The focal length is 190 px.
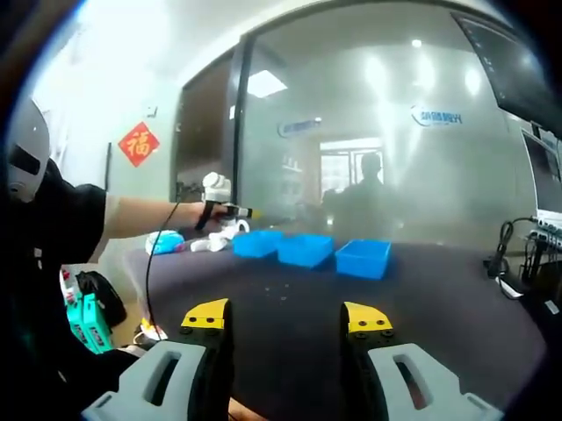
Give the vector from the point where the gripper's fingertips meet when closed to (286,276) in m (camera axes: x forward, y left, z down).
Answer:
(0.279, 0.020, 0.080)

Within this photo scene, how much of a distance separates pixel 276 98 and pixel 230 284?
935mm

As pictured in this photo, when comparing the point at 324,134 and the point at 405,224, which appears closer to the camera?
the point at 405,224

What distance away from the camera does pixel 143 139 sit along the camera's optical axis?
1205 millimetres

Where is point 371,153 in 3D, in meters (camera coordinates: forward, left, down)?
(0.672, -0.324, -0.254)

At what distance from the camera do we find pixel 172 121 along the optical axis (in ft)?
4.596

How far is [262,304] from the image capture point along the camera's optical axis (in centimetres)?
28.8

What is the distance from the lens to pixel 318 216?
0.825m

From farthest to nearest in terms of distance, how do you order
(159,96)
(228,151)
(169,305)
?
1. (159,96)
2. (228,151)
3. (169,305)

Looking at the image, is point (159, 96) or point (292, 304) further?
point (159, 96)

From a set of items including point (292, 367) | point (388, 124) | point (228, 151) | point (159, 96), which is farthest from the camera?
point (159, 96)

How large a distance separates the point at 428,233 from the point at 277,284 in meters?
0.611

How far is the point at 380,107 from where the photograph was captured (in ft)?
2.018

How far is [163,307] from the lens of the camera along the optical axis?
0.239 m

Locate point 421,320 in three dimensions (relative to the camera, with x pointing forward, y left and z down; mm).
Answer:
(194, -196, 155)

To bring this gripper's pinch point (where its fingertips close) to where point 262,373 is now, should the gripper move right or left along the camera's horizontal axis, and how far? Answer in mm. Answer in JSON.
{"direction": "left", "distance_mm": 40}

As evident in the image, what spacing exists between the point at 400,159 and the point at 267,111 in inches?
28.36

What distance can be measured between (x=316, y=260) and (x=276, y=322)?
9.35 inches

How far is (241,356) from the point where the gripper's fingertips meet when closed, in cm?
13.3

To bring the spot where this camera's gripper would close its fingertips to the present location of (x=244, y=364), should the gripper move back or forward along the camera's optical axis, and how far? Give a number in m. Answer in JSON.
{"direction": "forward", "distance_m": 0.026}

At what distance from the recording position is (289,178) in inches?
34.60

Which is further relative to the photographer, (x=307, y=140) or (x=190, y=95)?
(x=190, y=95)

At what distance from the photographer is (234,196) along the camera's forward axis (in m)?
1.041

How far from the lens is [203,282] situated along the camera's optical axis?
35.7cm

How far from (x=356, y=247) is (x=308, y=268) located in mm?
161

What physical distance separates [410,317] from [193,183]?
1.627m

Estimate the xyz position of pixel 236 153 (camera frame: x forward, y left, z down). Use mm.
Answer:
(1014, 315, -368)
